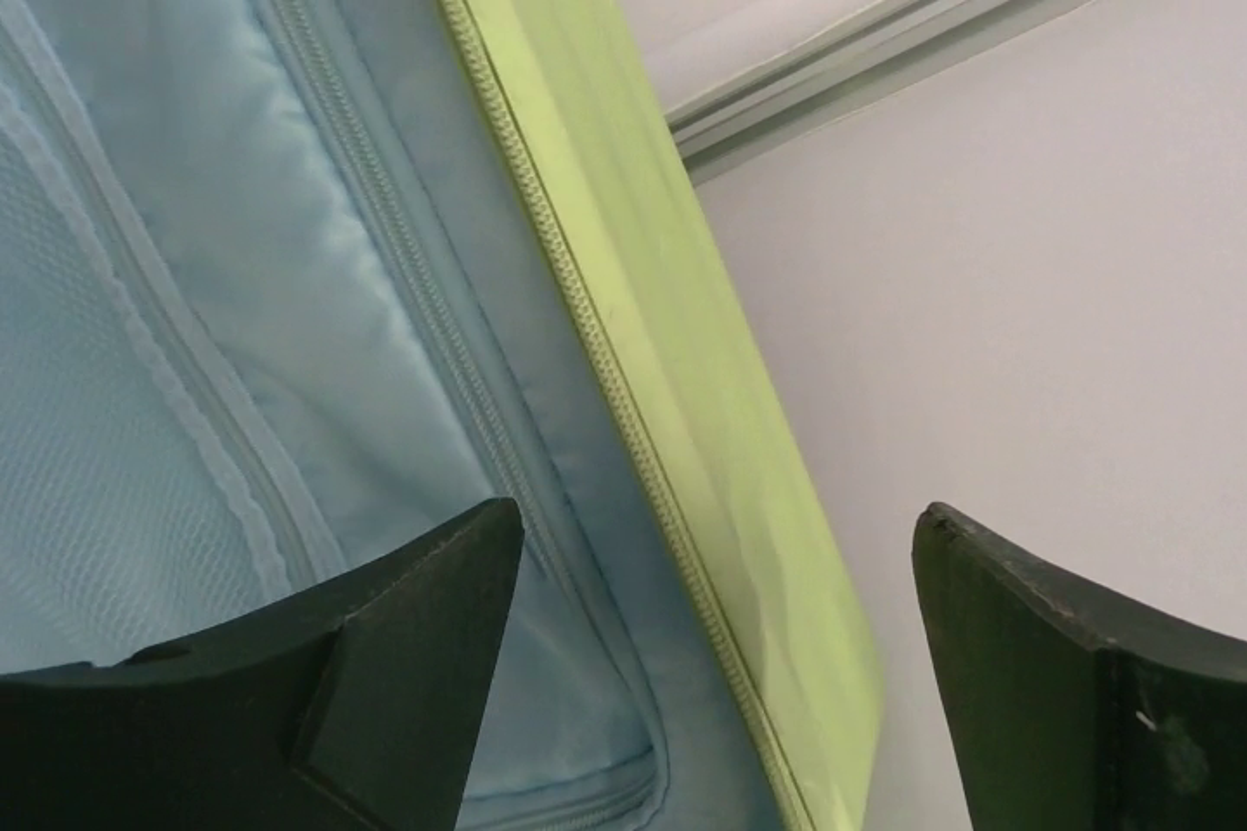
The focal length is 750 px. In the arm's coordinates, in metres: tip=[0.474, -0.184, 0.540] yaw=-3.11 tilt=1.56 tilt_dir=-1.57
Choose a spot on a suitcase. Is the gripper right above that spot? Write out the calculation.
Suitcase: at (369, 303)
Spot straight below the gripper: (710, 515)
Gap right in the image ≈ -0.053 m
Gap up in the image ≈ 0.039 m
Image right, in the arm's axes = (cos(yaw), sin(yaw)) = (cos(-3.11), sin(-3.11)) = (-1.000, -0.032)
Image up, in the arm's axes = (-sin(yaw), cos(yaw)) = (0.032, -1.000)
Move = gap right · image right + gap up · image up = -0.053 · (-1.000, -0.032) + 0.039 · (0.032, -1.000) = (0.054, -0.037) m
Goal = tip + move = (0.474, -0.184) + (0.054, -0.037) = (0.528, -0.221) m
Length of the move = √(0.054² + (-0.037)²) = 0.065 m
Lined up (within 0.02 m)? 0.065 ≥ 0.02, so no
